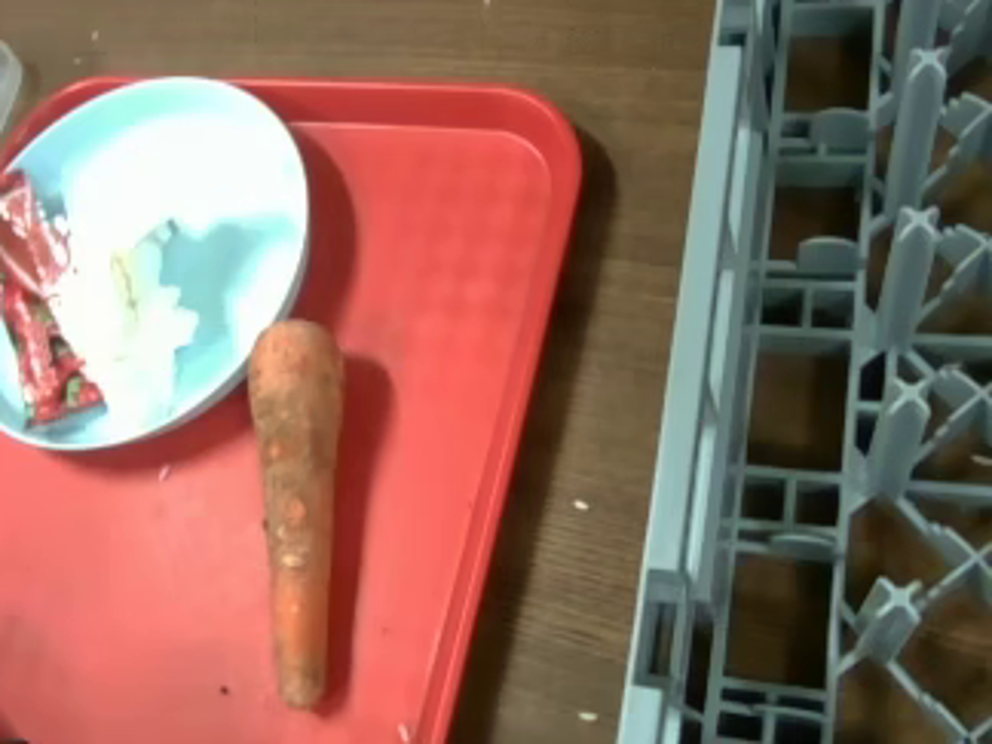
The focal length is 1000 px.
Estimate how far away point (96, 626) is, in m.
0.401
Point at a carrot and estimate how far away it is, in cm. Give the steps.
Position in the image: (295, 356)
Edge pixels: (295, 323), (295, 705)
Apparent size = 705 - 323 = 382 px
Actual size ~ 14.2 cm
Distance from the camera = focal length * actual size / apparent size = 1000 * 14.2 / 382 = 37.2 cm
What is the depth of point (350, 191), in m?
0.439
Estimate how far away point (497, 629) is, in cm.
35.8
